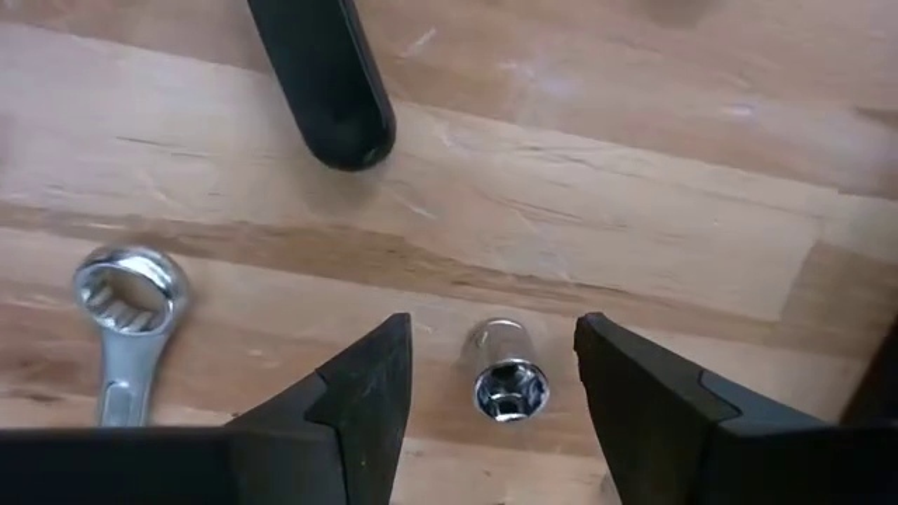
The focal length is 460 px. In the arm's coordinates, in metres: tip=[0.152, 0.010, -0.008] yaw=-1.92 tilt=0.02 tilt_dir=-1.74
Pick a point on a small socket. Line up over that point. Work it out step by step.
Small socket: pixel (505, 382)
Where the gripper would land: (497, 315)
Offset right in the picture ≈ 0.001 m
Offset up in the picture ≈ -0.009 m
Picture right, in the arm's axes = (cos(yaw), sin(yaw)) = (cos(-1.92), sin(-1.92)) = (-0.342, -0.940)
Picture up, in the arm's axes = (-sin(yaw), cos(yaw)) = (0.940, -0.342)
Move = offset right * picture right + offset up * picture up = 0.001 * (-0.342, -0.940) + (-0.009) * (0.940, -0.342) = (-0.009, 0.002) m
New position = tip + move = (0.152, 0.010) + (-0.009, 0.002) = (0.143, 0.012) m
Length of the move = sqrt((-0.009)^2 + 0.002^2) = 0.009 m
Lined up to begin with (within 0.02 m)? 0.009 < 0.02, so yes
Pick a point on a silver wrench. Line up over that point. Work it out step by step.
Silver wrench: pixel (128, 316)
Where the gripper would land: (497, 315)
Offset right in the picture ≈ -0.090 m
Offset up in the picture ≈ 0.004 m
Picture right, in the arm's axes = (cos(yaw), sin(yaw)) = (cos(-1.92), sin(-1.92)) = (-0.342, -0.940)
Picture up, in the arm's axes = (-sin(yaw), cos(yaw)) = (0.940, -0.342)
Move = offset right * picture right + offset up * picture up = -0.090 * (-0.342, -0.940) + 0.004 * (0.940, -0.342) = (0.035, 0.083) m
New position = tip + move = (0.152, 0.010) + (0.035, 0.083) = (0.187, 0.093) m
Length of the move = sqrt(0.035^2 + 0.083^2) = 0.090 m
Lined up to begin with (within 0.02 m)? 0.090 >= 0.02, so no
